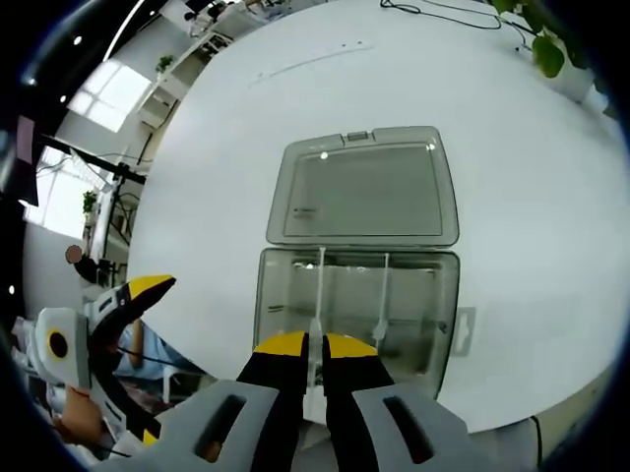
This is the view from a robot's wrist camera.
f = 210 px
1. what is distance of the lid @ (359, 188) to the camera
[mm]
181
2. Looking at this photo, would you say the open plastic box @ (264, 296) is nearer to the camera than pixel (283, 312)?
yes
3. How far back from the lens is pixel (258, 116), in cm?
30.4
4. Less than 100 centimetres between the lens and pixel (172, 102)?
no
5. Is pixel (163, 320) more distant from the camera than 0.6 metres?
no
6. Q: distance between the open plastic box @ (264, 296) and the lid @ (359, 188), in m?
0.129
